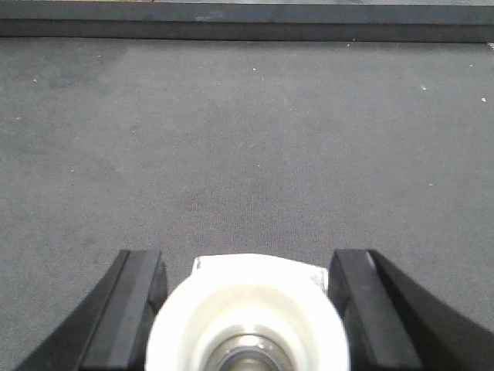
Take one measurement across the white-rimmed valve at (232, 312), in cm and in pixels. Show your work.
Real size ~ 4.0 cm
Opposite edges: (159, 312), (336, 312)
Size in the image = 336 - 159 = 177 px
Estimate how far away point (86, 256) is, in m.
0.421
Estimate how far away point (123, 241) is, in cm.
44.3
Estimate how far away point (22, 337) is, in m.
0.349
